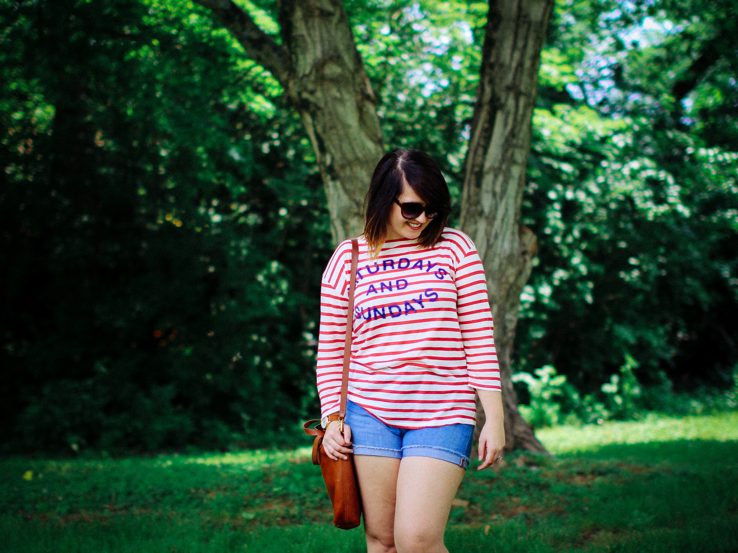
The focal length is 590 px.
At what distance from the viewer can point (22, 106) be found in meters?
8.15

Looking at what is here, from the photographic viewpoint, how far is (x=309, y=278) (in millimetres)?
9535

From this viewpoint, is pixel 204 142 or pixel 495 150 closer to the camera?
pixel 495 150

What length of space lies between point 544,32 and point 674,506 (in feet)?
12.4

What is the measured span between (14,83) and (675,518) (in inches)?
357

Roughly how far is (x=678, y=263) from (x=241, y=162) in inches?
293

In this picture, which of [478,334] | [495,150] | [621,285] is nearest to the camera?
[478,334]

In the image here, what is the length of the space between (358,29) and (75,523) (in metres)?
6.73

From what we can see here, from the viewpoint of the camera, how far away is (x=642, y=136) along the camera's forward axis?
385 inches

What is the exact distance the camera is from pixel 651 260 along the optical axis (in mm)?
9716

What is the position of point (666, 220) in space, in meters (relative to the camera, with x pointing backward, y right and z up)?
(-9.29, 4.68, 0.89)

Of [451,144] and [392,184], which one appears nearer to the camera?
[392,184]

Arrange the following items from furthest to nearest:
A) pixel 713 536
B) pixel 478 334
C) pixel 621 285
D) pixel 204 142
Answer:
pixel 621 285, pixel 204 142, pixel 713 536, pixel 478 334

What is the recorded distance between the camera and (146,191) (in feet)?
27.1

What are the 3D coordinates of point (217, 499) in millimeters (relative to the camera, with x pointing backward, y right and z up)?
(-4483, -1156, -1702)

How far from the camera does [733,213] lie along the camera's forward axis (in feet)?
32.5

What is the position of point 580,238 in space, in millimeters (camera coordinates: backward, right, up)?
(-9539, 3427, 623)

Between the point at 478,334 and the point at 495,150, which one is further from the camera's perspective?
the point at 495,150

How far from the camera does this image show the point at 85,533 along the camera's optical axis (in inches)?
145

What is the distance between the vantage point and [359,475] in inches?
83.2

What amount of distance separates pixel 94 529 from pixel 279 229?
18.7 feet

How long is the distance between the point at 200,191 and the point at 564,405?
6.98 m

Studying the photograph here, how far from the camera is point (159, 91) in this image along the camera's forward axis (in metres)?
7.21
